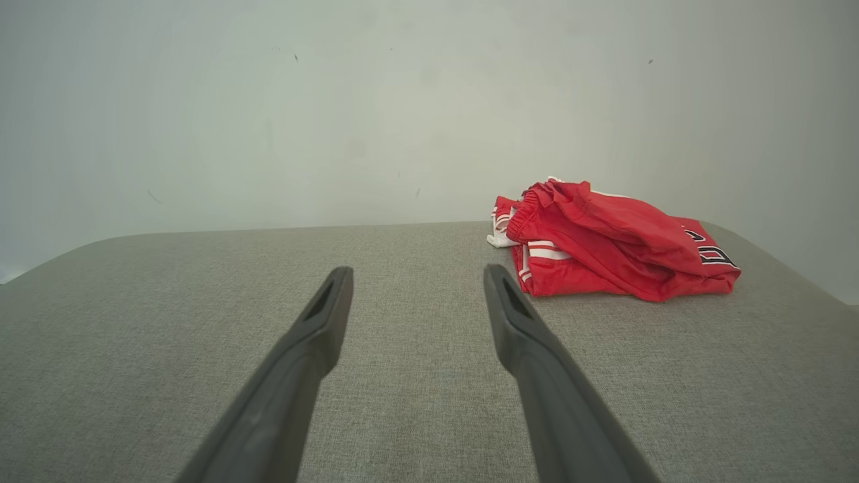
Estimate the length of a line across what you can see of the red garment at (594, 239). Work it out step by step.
Actual size: about 19.5 cm
Edges: (507, 236), (715, 245)
Size in pixels = sqrt((715 - 507)^2 + (245 - 236)^2) = 208 px
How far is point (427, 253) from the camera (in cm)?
36.8
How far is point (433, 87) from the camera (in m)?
0.516
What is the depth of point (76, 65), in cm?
55.1
